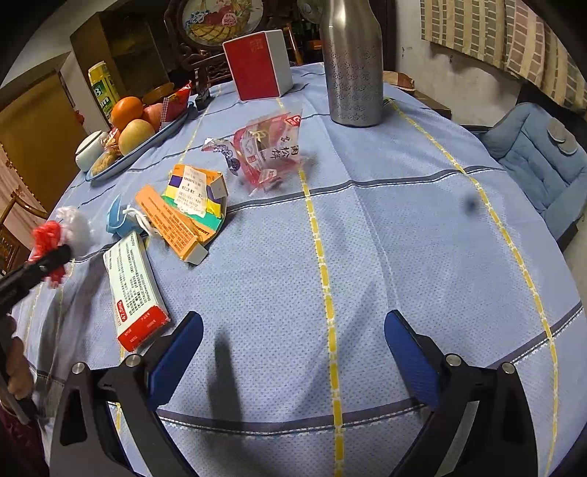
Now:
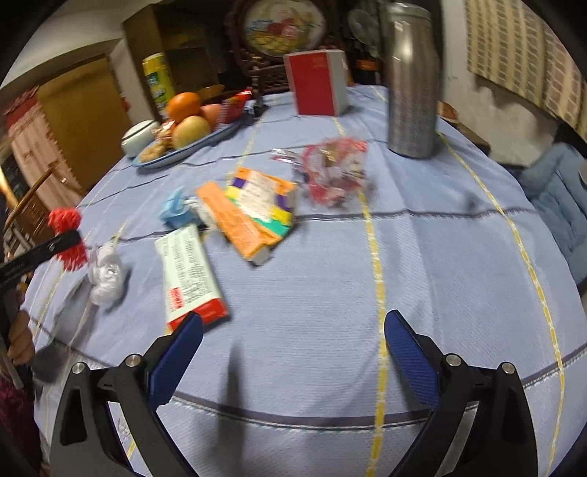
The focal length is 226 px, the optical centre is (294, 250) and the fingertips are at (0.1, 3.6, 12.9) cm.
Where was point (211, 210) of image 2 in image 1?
[148, 214]
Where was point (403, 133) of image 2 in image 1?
[345, 102]
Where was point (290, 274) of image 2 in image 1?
[228, 269]
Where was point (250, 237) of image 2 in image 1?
[186, 237]
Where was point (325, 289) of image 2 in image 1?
[265, 280]
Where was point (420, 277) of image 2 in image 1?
[369, 254]
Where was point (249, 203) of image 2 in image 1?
[186, 200]
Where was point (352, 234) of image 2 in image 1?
[291, 216]
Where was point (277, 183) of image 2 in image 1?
[205, 175]
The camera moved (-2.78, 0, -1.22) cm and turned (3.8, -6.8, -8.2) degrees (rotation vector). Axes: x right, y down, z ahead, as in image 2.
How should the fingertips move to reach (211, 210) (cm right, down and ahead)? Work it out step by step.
Same point in image 1: (148, 214)
Lens distortion: too large to triangulate
Estimated depth ≈ 19.9 cm
Right of the camera ≈ -7.8 cm
Down from the camera ≈ -3.7 cm
From the fingertips = (right, down, depth) − fingertips = (-7.8, -3.7, 19.9) − (0.1, 3.6, 12.9) = (-7.9, -7.3, 7.0) cm
Is that point where the fingertips would close? no
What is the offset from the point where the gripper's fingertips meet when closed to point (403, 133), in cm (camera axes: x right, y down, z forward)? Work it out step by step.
Same point in image 1: (345, 102)
Lens distortion: too large to triangulate
Estimated depth ≈ 23.7 cm
Right of the camera ≈ 13.8 cm
Down from the camera ≈ -14.9 cm
From the fingertips = (right, down, depth) − fingertips = (13.8, -14.9, 23.7) − (0.1, 3.6, 12.9) = (13.7, -18.5, 10.8) cm
Is that point where the fingertips would close? no
